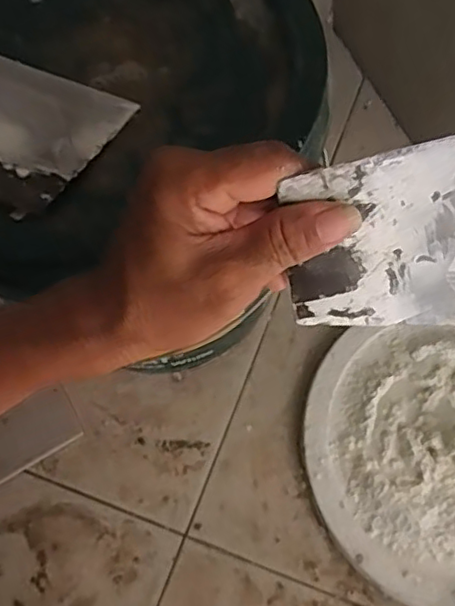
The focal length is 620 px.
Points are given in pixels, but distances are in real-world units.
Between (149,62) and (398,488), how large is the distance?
1.439ft

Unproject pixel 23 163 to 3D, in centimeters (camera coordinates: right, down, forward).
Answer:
(-12.1, -8.4, 37.6)

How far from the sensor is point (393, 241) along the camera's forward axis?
279 mm

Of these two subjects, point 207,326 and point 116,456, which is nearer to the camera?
point 207,326

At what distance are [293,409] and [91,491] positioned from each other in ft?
0.70

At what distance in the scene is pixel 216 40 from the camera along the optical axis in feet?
1.36

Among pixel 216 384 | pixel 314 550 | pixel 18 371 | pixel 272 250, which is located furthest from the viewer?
pixel 216 384

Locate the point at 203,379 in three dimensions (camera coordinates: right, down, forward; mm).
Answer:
(-24, 80, 666)

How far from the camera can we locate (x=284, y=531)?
0.61 metres

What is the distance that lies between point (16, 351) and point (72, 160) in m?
0.14

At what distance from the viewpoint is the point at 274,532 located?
0.61 metres

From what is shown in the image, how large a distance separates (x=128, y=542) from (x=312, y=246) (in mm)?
451

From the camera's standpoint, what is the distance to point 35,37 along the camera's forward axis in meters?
0.42

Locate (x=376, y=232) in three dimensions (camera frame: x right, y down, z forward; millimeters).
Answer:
(68, -32, 274)

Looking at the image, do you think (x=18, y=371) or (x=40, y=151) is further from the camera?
(x=40, y=151)

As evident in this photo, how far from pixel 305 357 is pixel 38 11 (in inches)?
16.29

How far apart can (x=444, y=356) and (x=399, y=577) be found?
21.5 centimetres

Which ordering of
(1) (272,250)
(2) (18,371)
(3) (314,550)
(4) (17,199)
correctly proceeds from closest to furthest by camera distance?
(1) (272,250), (2) (18,371), (4) (17,199), (3) (314,550)

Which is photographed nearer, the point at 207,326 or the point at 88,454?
the point at 207,326

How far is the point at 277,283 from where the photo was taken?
0.31 meters

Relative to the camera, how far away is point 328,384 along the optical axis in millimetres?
631

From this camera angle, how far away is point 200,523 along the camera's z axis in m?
0.61

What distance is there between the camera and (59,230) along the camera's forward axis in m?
0.37
